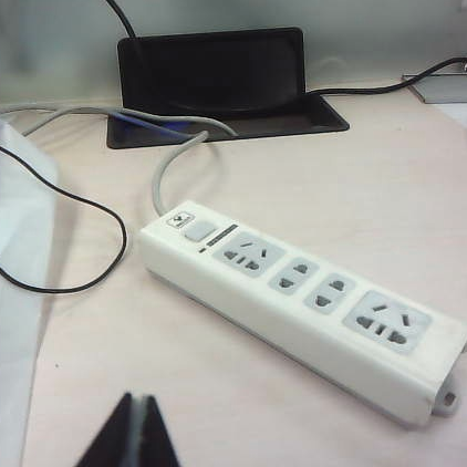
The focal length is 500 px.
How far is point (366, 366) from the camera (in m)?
0.242
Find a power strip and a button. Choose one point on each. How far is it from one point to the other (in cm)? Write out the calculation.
Power strip: pixel (391, 350), depth ≈ 24.1 cm
Button: pixel (198, 231), depth ≈ 33.1 cm
Gap in the image plane ≈ 10.4 cm
Depth gap = 33.1 - 24.1 = 9.0 cm
Total distance = √(gap in the image plane² + depth gap²) = √(10.4² + 9.0²) = 13.8 cm
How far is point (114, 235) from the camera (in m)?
0.392
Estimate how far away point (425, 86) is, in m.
0.630
